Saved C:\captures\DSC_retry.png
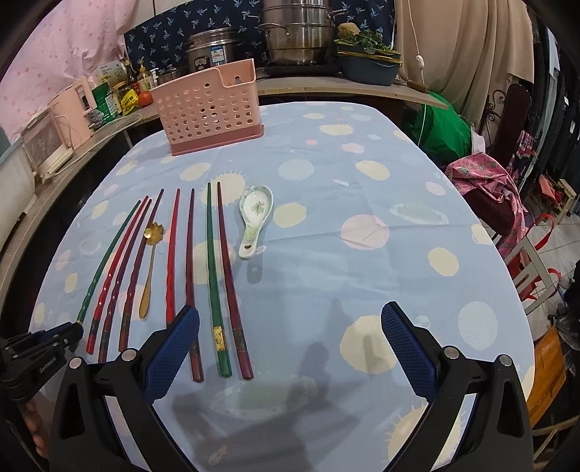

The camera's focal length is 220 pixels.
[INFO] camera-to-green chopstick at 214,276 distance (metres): 0.19
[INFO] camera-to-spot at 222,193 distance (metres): 0.27
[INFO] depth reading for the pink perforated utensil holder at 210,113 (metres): 0.32
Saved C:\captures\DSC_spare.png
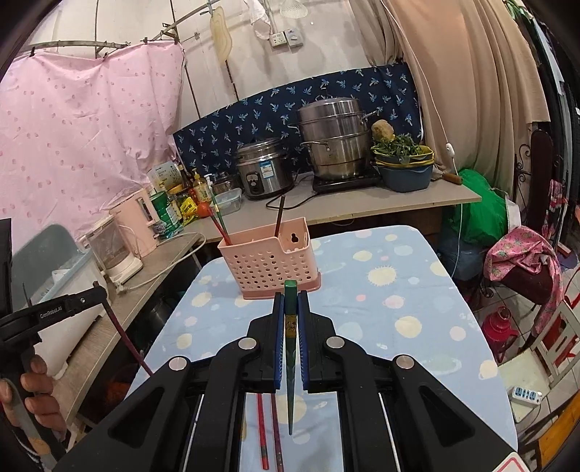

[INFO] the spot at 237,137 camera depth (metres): 1.17
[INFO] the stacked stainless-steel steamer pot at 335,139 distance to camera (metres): 0.76
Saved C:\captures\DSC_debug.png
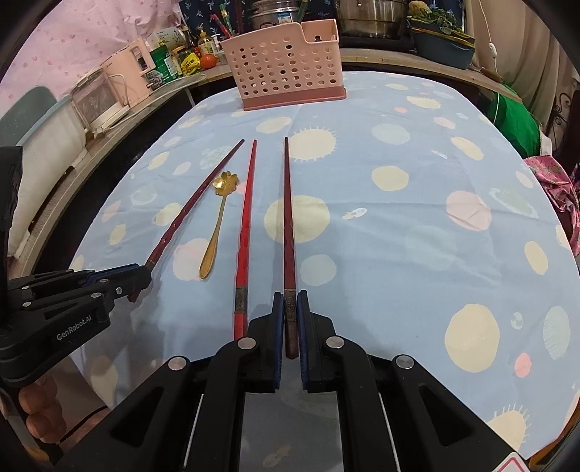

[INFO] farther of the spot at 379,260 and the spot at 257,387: spot at 379,260
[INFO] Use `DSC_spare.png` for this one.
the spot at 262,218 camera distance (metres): 0.83
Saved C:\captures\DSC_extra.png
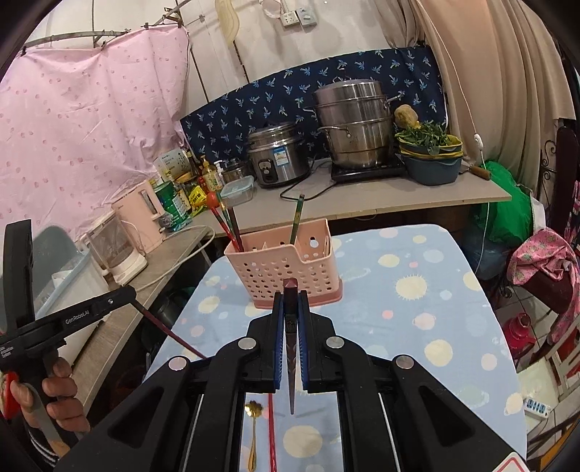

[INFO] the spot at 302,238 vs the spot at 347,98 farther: spot at 347,98
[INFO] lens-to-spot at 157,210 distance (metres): 0.73
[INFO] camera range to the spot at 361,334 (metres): 0.33
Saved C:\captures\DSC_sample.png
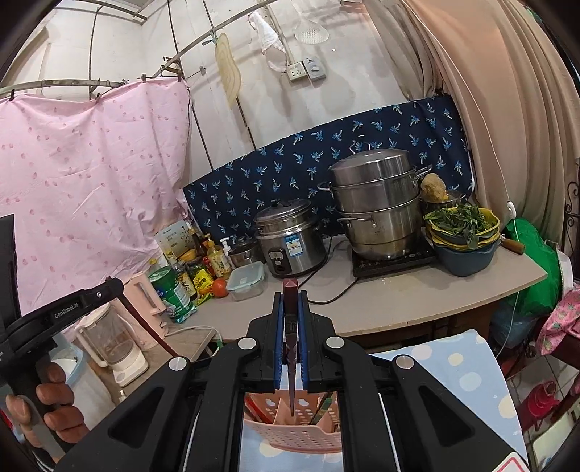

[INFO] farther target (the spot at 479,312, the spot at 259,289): spot at 259,289
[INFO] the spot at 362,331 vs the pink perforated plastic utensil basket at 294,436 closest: pink perforated plastic utensil basket at 294,436
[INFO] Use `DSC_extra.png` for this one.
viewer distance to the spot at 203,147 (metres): 1.21
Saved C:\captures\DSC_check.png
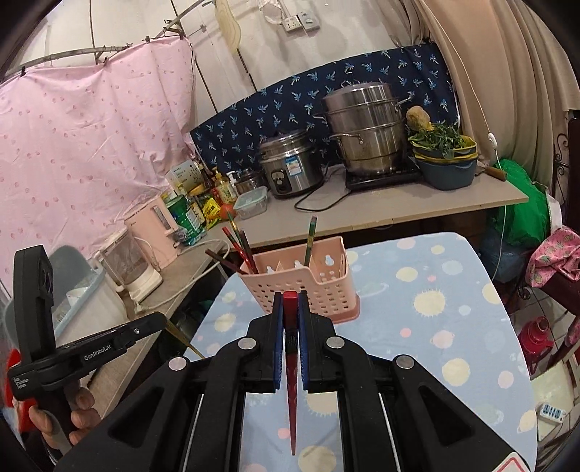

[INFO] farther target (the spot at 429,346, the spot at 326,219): spot at 326,219
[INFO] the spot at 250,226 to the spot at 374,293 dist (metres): 0.57
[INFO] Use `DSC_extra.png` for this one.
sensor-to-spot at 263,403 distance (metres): 0.28
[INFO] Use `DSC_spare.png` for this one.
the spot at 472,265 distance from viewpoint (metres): 0.81
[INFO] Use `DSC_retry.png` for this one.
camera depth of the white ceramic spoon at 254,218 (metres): 0.23
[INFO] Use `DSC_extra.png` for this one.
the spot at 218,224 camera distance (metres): 0.82
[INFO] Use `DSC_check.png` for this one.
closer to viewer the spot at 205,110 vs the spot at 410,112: spot at 410,112
